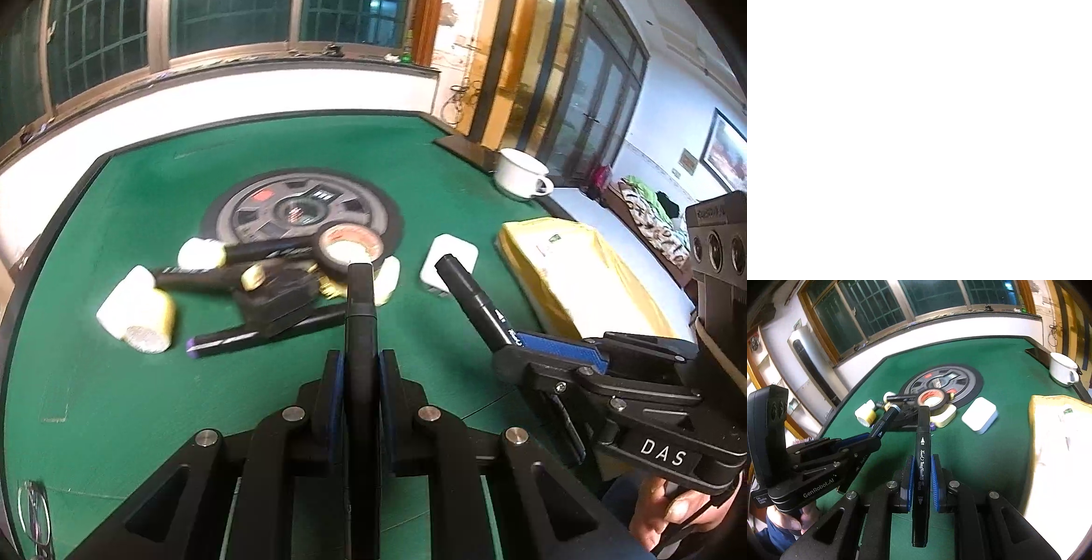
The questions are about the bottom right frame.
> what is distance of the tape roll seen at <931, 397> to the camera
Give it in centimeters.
23.7 cm
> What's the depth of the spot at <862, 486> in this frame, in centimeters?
20.8 cm
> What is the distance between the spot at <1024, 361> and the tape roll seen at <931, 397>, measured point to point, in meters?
0.335 m
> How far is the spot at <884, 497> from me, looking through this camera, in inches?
2.6 in
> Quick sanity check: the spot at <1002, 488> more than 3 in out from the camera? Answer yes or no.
yes
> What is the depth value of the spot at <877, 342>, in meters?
1.240 m
